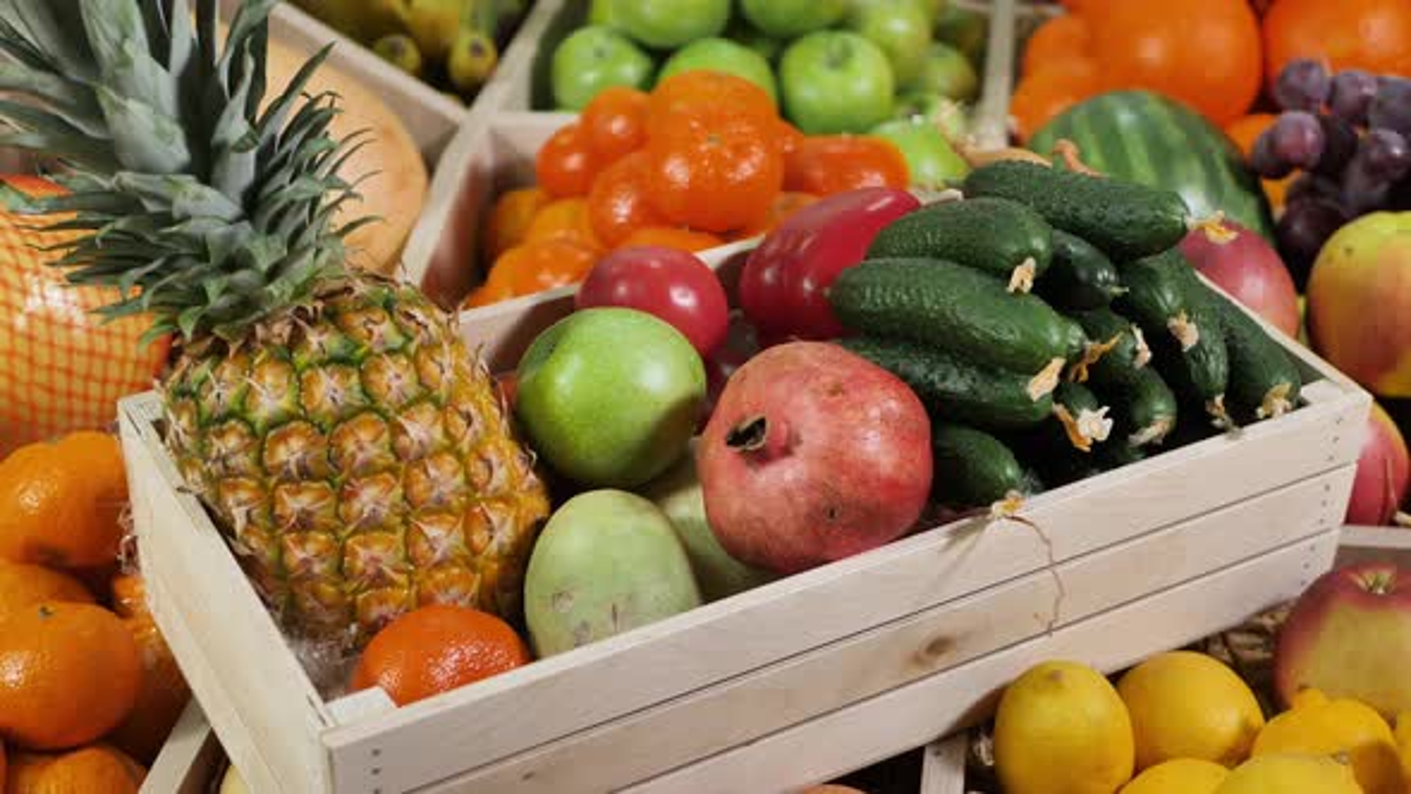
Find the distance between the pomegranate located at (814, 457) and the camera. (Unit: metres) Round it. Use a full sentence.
The z-distance from the camera to the pomegranate located at (814, 457) is 0.85 m.
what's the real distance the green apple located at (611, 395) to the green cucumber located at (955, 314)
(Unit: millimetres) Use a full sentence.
As the crow flies, the green apple located at (611, 395) to the green cucumber located at (955, 314) is 142 mm.
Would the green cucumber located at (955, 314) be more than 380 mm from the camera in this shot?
yes
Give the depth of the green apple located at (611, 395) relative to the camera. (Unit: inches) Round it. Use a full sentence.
The green apple located at (611, 395) has a depth from the camera of 37 in.
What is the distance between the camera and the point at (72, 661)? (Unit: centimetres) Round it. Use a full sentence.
The z-distance from the camera to the point at (72, 661) is 93 cm.
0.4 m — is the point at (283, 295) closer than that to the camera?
no
